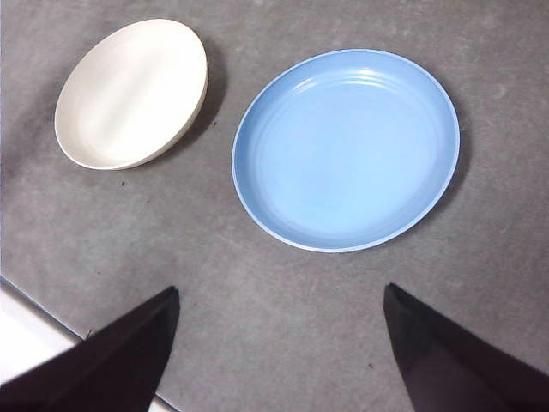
- Tool tip moves 0.4 meters along its heading. Still short of the blue plate at (346, 149) afterwards?
A) No
B) Yes
- A) No
- Report the horizontal and vertical correction that brings the gripper in line with the white plate at (132, 96).
A) 0.178 meters to the right / 0.025 meters up
B) 0.178 meters to the left / 0.025 meters down
C) 0.178 meters to the left / 0.025 meters up
D) 0.178 meters to the right / 0.025 meters down
- C) 0.178 meters to the left / 0.025 meters up
- What's the remaining forward stroke to the white plate at (132, 96)?
A) 0.790 meters
B) 0.376 meters
- B) 0.376 meters
